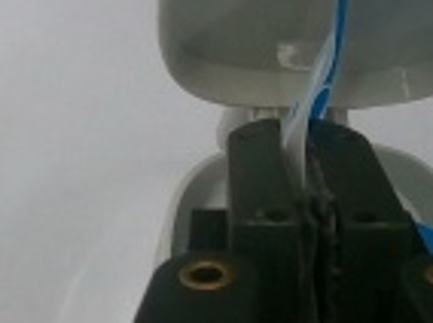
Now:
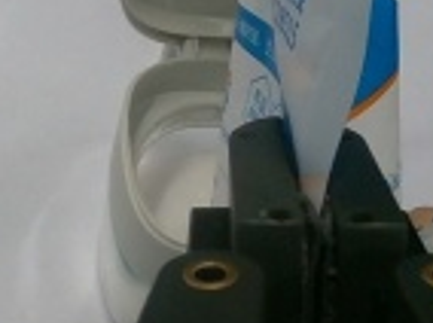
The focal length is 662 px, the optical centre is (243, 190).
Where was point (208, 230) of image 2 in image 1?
on the gripper
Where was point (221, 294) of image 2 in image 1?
on the gripper
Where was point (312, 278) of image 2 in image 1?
on the gripper
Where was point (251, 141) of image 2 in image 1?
on the gripper
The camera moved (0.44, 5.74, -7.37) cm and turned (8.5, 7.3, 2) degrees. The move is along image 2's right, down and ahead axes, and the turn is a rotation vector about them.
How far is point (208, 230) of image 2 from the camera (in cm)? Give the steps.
In image 1: it moves with the camera, so can't triangulate
Estimated depth ≈ 10.1 cm
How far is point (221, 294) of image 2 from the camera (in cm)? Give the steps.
In image 1: it moves with the camera, so can't triangulate
Estimated depth ≈ 7.5 cm
